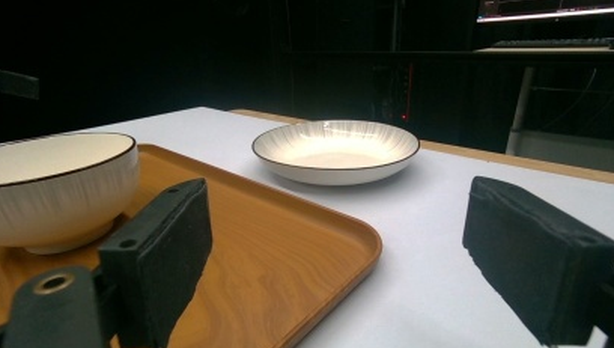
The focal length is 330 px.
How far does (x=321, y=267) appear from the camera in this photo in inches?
8.11

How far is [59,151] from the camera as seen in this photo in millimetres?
279

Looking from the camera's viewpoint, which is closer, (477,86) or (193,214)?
(193,214)

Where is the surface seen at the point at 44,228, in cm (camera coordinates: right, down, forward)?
(-16.1, 3.3, 20.0)

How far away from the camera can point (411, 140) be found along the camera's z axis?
356 mm

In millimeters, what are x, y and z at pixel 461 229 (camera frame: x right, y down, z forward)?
(117, 42, 246)

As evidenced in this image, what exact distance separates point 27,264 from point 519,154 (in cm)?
175.1

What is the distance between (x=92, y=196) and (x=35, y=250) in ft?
0.214

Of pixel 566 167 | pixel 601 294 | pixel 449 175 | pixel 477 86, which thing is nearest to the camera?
pixel 601 294

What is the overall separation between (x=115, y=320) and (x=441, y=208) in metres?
0.263

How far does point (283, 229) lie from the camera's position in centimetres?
24.8

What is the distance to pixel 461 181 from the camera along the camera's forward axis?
0.325 meters

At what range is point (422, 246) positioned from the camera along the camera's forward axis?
229mm

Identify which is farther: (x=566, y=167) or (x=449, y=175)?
(x=566, y=167)

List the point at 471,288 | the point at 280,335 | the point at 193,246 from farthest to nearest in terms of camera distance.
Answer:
the point at 471,288 > the point at 280,335 > the point at 193,246

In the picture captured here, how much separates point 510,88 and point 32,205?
1.674 meters

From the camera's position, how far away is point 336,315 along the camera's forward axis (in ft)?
0.569

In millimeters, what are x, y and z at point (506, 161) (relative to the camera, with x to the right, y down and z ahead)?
(259, -16, 420)

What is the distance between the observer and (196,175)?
356 mm

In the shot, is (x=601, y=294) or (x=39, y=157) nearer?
(x=601, y=294)

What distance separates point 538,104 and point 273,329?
5.809 ft

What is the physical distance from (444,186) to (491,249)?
24.5 centimetres

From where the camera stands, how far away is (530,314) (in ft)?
0.240
